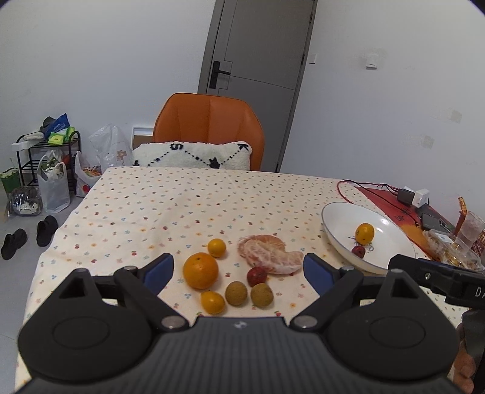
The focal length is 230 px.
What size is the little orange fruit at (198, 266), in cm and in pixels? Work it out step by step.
Actual size: about 4.1 cm
Edge pixels: (193, 254), (208, 287)
Size in the image = sqrt((208 - 193)^2 + (287 - 254)^2) = 36 px
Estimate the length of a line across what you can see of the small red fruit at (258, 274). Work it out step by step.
Actual size: about 2.5 cm
Edge pixels: (247, 279), (266, 272)
Size in the image = sqrt((266 - 247)^2 + (279 - 272)^2) = 20 px
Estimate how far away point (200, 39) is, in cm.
141.8
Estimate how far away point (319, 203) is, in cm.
49.8
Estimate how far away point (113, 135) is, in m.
1.419
